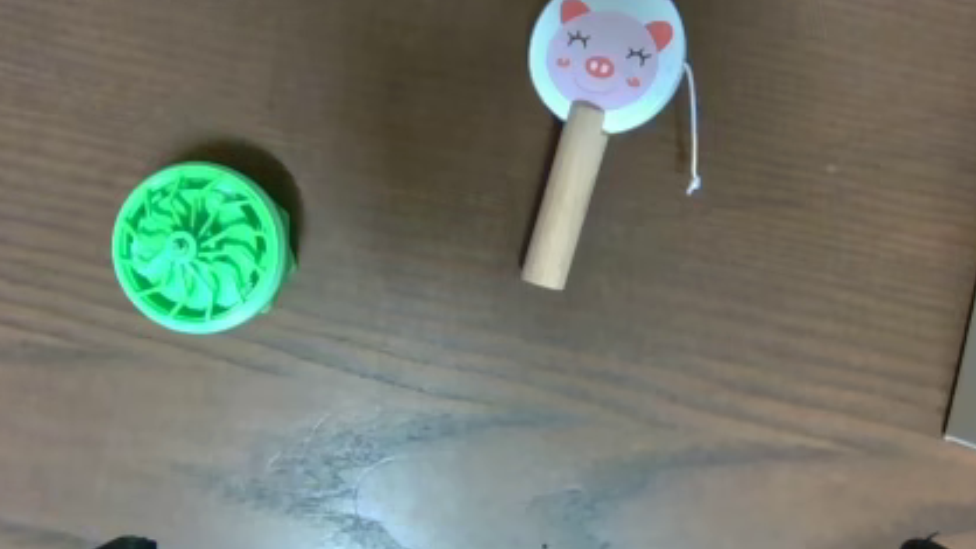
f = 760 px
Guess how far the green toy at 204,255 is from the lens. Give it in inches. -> about 8.9 inches
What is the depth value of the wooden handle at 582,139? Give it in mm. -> about 239 millimeters
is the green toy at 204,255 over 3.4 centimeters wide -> yep
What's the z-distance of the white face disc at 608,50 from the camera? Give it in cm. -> about 23.7 centimeters
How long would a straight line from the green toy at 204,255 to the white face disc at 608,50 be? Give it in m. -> about 0.139 meters
